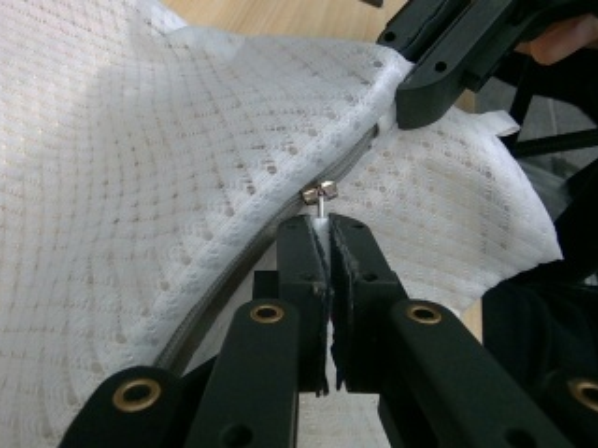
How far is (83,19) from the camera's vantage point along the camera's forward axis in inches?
7.47

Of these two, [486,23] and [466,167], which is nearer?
[486,23]

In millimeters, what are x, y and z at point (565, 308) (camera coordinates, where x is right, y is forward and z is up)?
(205, 319, -66)

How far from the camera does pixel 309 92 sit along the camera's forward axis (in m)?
0.142

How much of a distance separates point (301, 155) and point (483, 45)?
0.250ft

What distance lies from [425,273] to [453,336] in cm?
11.0

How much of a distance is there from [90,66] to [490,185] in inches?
7.02

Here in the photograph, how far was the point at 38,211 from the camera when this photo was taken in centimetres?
13.7

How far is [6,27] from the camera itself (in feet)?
0.569

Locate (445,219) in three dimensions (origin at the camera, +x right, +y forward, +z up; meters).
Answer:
(0.060, 0.168, 0.002)

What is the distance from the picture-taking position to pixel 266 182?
0.118 meters

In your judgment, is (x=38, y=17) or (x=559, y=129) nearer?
(x=38, y=17)

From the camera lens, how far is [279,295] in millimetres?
76

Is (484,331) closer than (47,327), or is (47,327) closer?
(47,327)

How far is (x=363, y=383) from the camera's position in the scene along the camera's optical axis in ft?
0.253

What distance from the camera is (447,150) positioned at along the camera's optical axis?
0.162 metres

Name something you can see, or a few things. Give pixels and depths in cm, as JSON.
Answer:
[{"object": "zipper track", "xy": [234, 280], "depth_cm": 11.1}]

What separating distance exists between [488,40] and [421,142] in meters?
0.041
